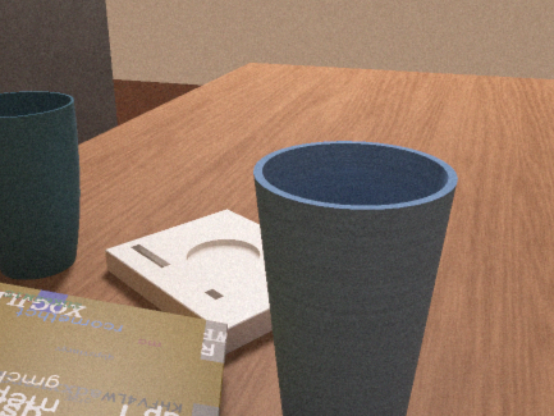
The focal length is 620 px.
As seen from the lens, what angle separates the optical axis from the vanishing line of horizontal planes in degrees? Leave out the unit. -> 23
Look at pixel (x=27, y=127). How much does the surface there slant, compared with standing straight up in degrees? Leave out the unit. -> 0
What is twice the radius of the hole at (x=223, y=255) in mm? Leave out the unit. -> 43
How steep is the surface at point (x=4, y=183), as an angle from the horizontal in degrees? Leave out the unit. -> 87
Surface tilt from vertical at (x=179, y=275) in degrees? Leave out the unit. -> 90
